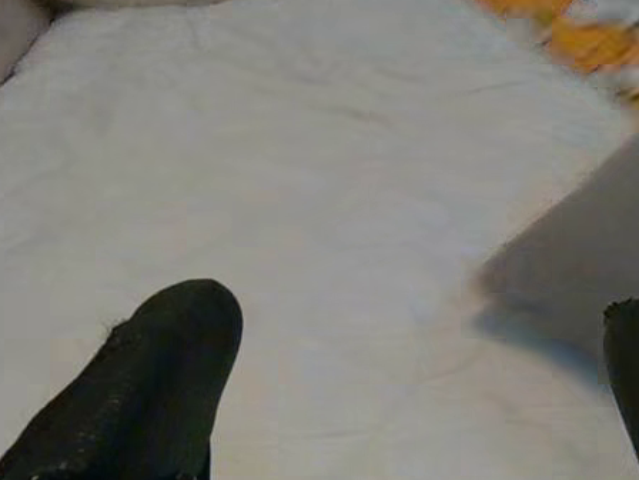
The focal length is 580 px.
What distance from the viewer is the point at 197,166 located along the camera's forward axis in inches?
23.60

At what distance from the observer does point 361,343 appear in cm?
38.4

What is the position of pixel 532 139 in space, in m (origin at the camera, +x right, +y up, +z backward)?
(0.212, 0.099, -0.569)

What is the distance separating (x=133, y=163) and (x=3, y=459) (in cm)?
58.5

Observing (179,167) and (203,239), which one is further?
(179,167)

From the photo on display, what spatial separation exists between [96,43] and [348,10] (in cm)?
38.0

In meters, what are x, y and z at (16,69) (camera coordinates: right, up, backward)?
(-0.419, 0.235, -0.866)

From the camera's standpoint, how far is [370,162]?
0.569 m

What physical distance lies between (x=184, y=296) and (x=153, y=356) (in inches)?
0.82

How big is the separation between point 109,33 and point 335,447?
2.685 ft

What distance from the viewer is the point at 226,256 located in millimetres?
476

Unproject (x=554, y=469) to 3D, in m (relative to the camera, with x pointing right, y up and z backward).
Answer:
(0.125, -0.123, -0.296)

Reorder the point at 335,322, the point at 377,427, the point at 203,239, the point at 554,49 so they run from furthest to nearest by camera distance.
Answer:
the point at 554,49
the point at 203,239
the point at 335,322
the point at 377,427

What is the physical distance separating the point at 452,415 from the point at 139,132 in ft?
1.614

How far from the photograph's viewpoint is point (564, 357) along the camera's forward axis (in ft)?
1.152

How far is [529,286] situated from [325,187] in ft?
0.834

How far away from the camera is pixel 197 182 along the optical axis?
22.60 inches

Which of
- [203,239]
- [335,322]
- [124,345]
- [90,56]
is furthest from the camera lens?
[90,56]

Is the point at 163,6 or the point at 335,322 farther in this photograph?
the point at 163,6

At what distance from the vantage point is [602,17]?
0.776m

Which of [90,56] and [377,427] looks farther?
[90,56]

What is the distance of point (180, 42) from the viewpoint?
0.881 metres

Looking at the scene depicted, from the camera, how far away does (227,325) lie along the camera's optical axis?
10.0 cm
